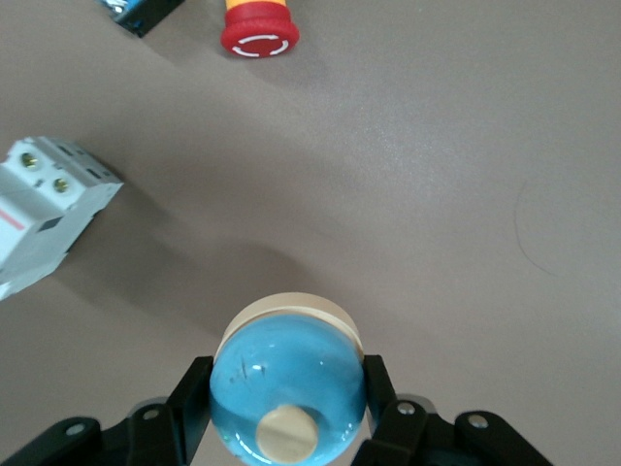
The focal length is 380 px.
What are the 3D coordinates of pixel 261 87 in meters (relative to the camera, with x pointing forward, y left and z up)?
(0.204, 0.028, 0.080)

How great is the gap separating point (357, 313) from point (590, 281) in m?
0.150

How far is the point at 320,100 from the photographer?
207 mm

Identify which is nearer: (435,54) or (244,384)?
(244,384)

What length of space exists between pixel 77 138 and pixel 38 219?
0.214 ft

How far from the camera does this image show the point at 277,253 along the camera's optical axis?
22.5 cm

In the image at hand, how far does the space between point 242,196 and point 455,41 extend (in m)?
0.145

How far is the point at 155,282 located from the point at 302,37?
16.4cm

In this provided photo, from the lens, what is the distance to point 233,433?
122 millimetres

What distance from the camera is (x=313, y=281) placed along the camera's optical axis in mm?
229

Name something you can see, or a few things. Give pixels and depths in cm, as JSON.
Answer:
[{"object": "blue bell", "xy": [286, 383], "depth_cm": 12.1}]

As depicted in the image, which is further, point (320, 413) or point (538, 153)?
point (538, 153)

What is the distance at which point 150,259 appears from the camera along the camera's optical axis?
22.4 cm

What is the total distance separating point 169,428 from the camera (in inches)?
4.12

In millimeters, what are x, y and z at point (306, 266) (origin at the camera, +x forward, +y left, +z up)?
(227, 4, -19)

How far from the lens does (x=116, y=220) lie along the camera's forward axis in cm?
21.8

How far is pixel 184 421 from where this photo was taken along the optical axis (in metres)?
0.118

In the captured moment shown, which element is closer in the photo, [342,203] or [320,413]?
[320,413]
